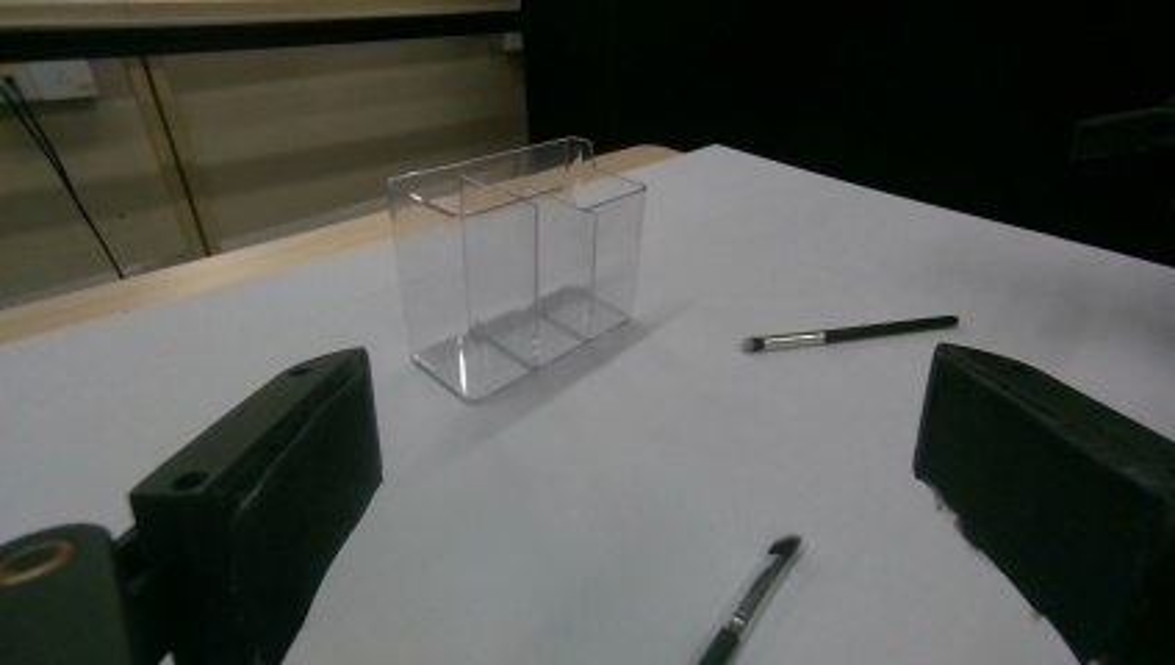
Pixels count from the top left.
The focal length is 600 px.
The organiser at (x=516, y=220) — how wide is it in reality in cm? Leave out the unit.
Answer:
13.1
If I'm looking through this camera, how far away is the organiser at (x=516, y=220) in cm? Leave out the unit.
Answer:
26.7
